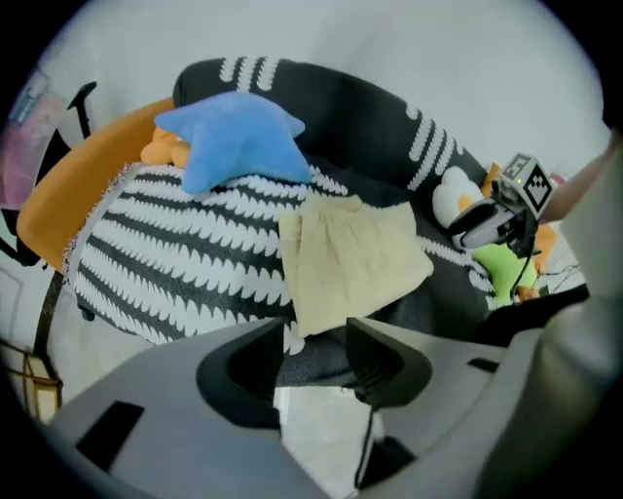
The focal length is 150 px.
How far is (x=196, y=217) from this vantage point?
0.630 ft

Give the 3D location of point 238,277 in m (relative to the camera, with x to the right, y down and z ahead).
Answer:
(-0.096, 0.037, 0.175)

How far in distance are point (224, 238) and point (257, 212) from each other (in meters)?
0.070

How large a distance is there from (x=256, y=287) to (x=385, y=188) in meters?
0.484

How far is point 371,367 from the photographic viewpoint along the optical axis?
0.077m

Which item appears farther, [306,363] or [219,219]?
[219,219]

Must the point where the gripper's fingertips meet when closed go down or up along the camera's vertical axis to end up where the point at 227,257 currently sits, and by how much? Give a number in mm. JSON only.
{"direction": "up", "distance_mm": 41}

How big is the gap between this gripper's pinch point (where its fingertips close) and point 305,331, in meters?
0.066

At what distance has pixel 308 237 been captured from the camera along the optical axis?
0.703 ft

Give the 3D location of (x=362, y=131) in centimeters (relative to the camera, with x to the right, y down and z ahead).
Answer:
(15.3, -36.2, 36.9)

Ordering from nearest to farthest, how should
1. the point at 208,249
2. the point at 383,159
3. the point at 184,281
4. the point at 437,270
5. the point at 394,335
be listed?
the point at 394,335, the point at 184,281, the point at 208,249, the point at 437,270, the point at 383,159

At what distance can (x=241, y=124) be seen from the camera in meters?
0.195

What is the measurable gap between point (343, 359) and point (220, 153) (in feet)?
1.168

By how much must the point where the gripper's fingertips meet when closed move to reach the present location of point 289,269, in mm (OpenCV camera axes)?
(-39, -25, 84)

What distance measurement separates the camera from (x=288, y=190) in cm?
28.6

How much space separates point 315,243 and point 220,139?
23.1 cm

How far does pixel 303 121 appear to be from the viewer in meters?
0.358

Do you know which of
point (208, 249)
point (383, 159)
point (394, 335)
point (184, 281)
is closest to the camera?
point (394, 335)

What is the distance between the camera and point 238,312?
155 millimetres

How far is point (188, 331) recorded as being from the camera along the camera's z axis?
4.95 inches

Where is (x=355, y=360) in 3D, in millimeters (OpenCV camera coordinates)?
(33, 86, 95)

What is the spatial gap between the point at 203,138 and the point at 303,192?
208 millimetres

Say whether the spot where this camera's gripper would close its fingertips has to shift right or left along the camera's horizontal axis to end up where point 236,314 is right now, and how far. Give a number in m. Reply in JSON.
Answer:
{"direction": "left", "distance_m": 0.098}

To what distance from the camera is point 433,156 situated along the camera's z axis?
385 mm

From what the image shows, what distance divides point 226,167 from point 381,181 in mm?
470

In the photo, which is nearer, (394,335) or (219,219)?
(394,335)

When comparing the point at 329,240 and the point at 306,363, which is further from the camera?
the point at 329,240
